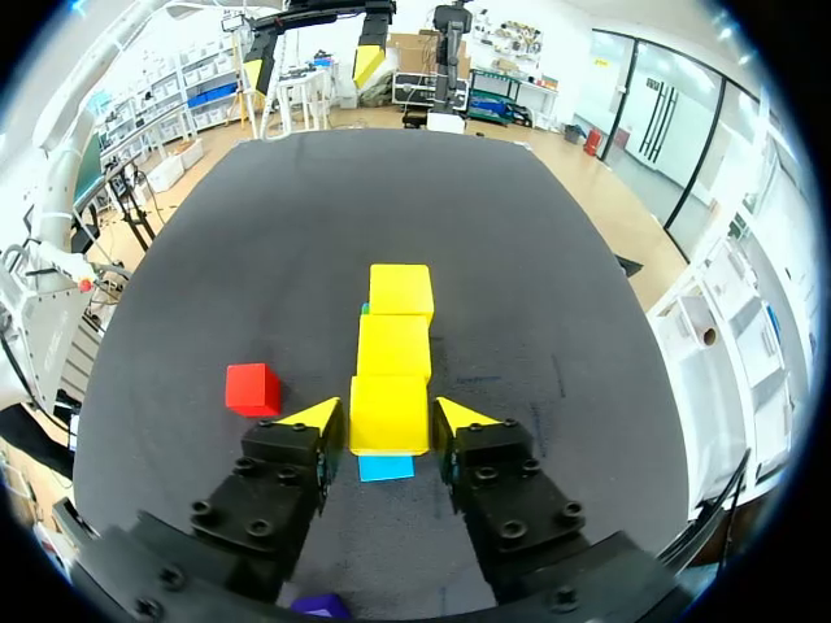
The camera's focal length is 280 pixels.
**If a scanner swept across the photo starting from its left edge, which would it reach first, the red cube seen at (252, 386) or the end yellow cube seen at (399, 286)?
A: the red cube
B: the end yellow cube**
A

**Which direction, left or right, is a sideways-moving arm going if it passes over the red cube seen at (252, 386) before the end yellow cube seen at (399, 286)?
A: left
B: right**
B

